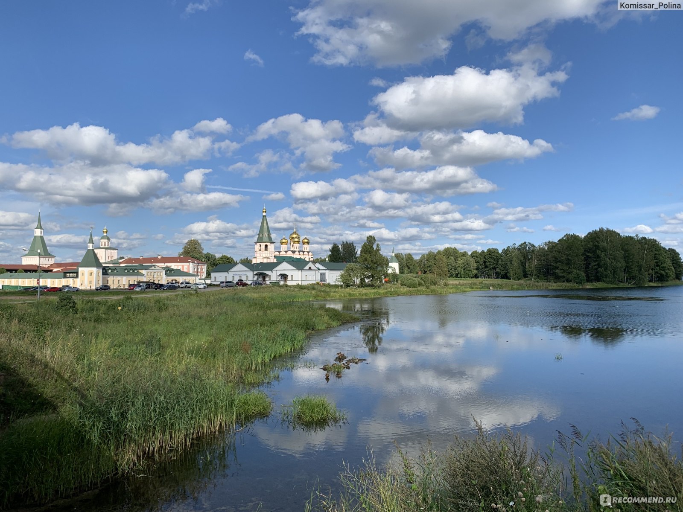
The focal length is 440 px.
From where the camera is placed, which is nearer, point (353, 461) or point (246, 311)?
point (353, 461)

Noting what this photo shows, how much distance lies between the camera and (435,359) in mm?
18969

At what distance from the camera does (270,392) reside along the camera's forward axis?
539 inches

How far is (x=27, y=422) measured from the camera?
7.84 m

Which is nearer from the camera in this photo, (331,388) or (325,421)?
(325,421)

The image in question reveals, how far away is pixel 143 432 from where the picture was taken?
8.63 metres

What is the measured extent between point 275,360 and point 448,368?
23.0 feet

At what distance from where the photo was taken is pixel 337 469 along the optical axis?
8.45 meters

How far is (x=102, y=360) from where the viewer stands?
11.5 m

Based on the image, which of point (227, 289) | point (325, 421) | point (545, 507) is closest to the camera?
point (545, 507)

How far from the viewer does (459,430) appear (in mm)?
10336

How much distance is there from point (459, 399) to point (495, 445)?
7472 mm

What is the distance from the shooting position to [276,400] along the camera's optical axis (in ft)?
42.0

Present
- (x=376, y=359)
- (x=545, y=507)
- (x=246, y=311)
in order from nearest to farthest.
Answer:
(x=545, y=507), (x=376, y=359), (x=246, y=311)

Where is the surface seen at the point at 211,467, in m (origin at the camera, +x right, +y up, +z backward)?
(-2.56, -4.15, -8.63)

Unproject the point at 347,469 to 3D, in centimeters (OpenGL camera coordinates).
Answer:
(11, -395, -813)

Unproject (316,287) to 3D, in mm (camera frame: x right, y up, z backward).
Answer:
(-3911, -4896, -67750)

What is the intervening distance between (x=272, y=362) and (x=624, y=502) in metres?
14.4

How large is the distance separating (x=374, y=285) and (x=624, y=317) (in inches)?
1805

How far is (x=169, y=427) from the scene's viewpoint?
356 inches

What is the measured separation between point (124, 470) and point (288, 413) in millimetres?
4277

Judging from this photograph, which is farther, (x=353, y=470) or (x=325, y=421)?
(x=325, y=421)

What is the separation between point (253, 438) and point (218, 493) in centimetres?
231
